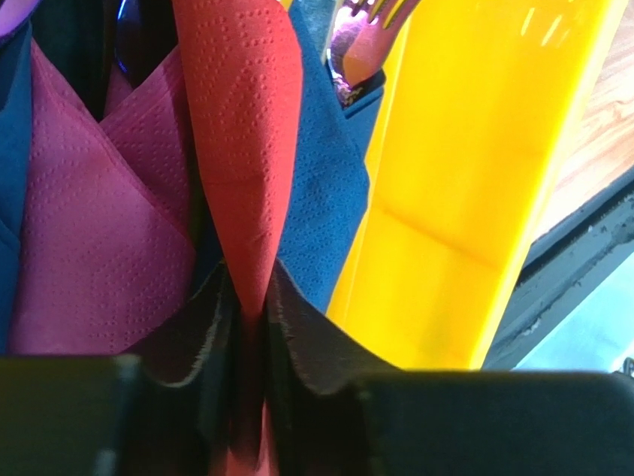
Given the gripper's current pointing direction, how far ahead of the fingertips is the glossy yellow plastic tray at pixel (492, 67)?
=> About 5.2 centimeters.
Camera view: the glossy yellow plastic tray left or right of the gripper?
=> Right.
